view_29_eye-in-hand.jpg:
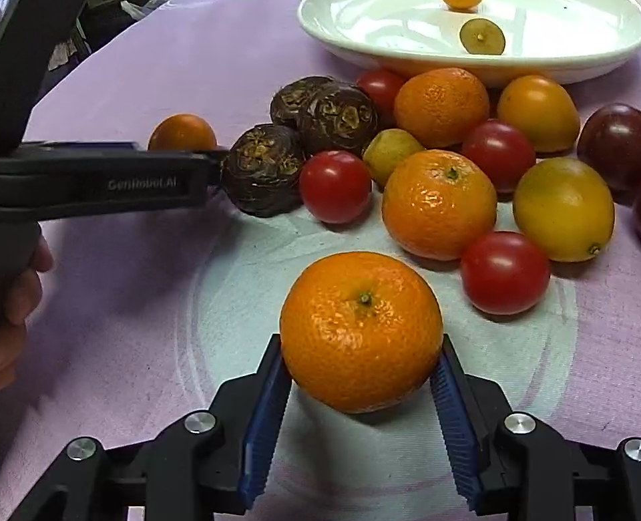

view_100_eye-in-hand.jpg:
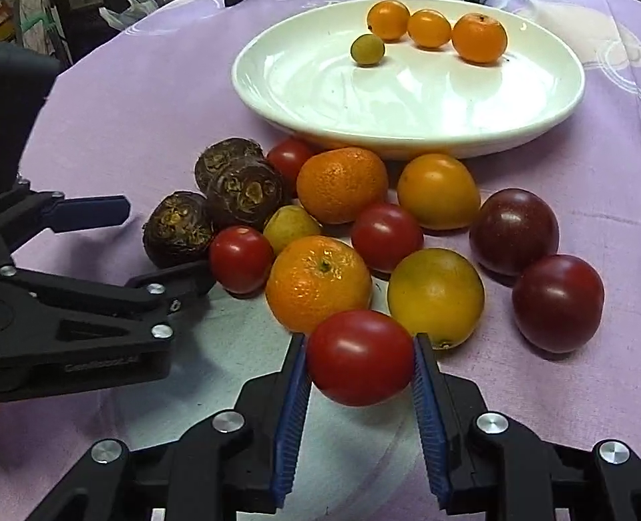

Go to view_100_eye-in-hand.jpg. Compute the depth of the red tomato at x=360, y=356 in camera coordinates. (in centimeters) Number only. 10.5
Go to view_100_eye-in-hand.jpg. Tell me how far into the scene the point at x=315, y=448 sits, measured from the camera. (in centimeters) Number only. 14.7
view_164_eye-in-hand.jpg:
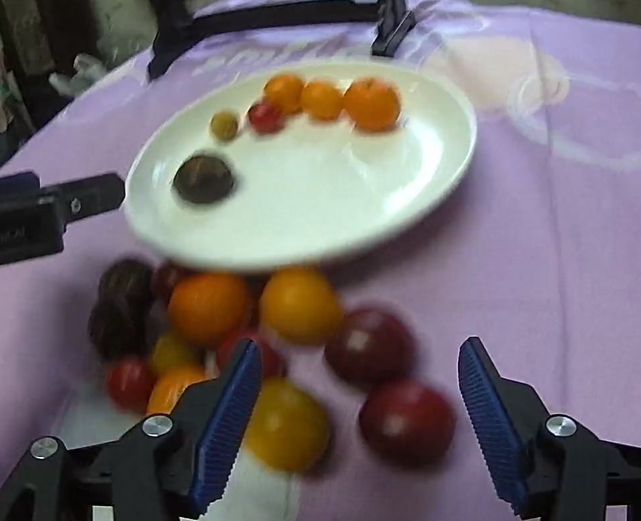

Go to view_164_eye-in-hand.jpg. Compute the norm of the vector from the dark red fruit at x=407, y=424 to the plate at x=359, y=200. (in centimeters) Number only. 15.4
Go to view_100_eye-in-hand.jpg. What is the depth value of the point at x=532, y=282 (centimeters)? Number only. 14.2
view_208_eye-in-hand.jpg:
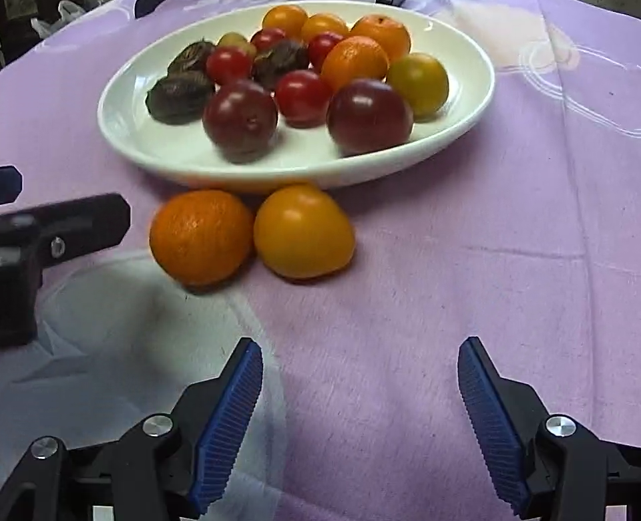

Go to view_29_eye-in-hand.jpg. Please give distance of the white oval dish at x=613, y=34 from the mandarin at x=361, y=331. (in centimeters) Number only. 28.1
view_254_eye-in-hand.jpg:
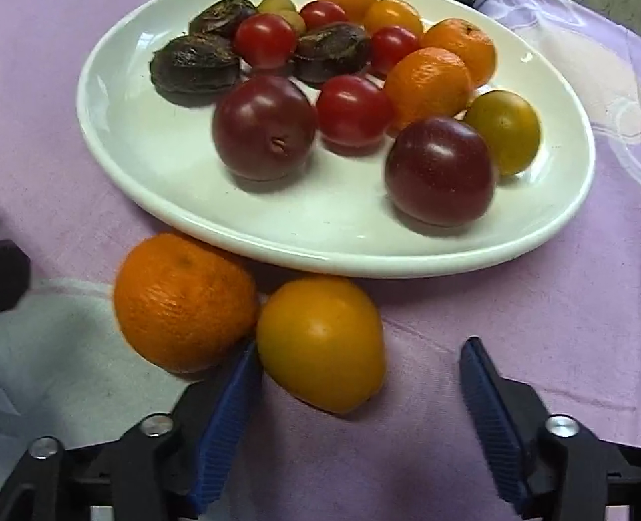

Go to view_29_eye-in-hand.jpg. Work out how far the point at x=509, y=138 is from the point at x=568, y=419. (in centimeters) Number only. 10.9
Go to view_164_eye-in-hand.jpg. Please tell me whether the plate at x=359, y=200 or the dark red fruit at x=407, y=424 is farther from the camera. plate
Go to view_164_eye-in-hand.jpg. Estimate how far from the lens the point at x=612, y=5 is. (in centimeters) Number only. 68.1
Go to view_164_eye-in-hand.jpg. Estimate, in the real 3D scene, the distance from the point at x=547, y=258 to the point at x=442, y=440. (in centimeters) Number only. 12.9
